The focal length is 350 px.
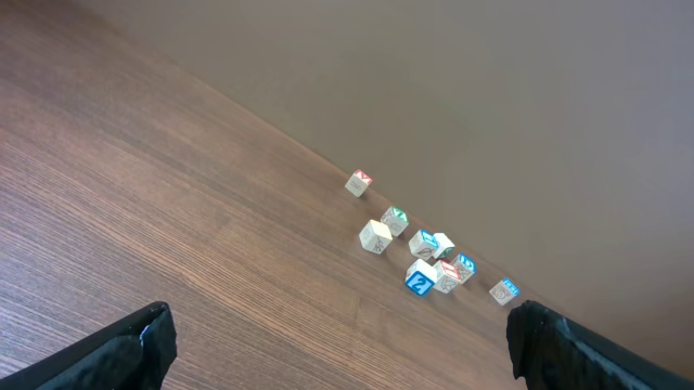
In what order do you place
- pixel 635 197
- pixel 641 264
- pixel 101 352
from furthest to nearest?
pixel 641 264
pixel 635 197
pixel 101 352

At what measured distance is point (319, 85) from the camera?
22.62 inches

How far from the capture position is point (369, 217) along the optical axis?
55.2 cm

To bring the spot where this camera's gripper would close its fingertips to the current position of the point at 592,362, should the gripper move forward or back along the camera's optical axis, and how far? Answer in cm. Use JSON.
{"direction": "back", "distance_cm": 2.8}

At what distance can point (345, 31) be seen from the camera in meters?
0.533

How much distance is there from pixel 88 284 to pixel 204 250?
0.094 m

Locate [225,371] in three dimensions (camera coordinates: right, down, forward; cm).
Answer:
(-8.5, 12.2, 24.4)

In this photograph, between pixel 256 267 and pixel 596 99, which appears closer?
pixel 256 267

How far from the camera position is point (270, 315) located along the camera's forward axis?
0.991 ft

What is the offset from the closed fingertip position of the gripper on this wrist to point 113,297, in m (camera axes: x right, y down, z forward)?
(-0.160, 0.036, 0.144)

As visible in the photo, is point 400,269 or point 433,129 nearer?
point 400,269

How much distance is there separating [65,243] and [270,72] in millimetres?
410

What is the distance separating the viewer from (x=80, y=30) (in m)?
0.497

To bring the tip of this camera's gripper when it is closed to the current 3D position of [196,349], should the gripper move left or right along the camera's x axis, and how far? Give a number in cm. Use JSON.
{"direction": "left", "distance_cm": 10.4}

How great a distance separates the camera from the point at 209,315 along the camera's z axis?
0.888 feet

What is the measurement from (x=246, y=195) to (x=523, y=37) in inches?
17.66

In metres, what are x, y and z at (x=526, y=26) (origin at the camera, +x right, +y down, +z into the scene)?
(0.257, -0.243, 0.499)

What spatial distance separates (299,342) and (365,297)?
0.377 ft

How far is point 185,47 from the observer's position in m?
0.574

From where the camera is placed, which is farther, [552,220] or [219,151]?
[552,220]

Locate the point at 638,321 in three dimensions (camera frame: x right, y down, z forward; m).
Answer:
(0.587, 0.253, 0.702)

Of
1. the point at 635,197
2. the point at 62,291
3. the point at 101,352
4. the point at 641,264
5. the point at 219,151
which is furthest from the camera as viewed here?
the point at 641,264

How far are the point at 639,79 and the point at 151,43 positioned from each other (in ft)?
2.497

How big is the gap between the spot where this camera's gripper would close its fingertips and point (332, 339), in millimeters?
246

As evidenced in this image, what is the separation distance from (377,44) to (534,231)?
0.432 m

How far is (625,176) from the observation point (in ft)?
1.889

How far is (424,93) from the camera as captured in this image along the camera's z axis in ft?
1.836
